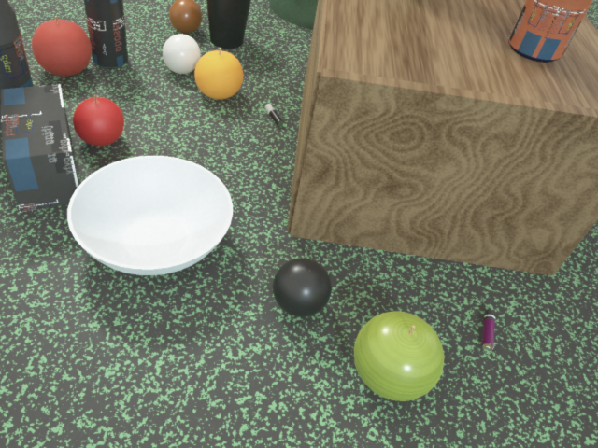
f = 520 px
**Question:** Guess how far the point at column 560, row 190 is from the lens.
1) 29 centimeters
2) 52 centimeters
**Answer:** 2) 52 centimeters

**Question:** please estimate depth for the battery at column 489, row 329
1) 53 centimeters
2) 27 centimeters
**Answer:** 1) 53 centimeters

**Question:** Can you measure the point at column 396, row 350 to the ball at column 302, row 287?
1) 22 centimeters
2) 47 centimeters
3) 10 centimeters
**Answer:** 3) 10 centimeters

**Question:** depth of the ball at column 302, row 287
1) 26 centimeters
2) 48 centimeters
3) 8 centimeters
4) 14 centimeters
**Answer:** 2) 48 centimeters

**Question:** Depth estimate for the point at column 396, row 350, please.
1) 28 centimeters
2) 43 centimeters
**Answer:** 2) 43 centimeters

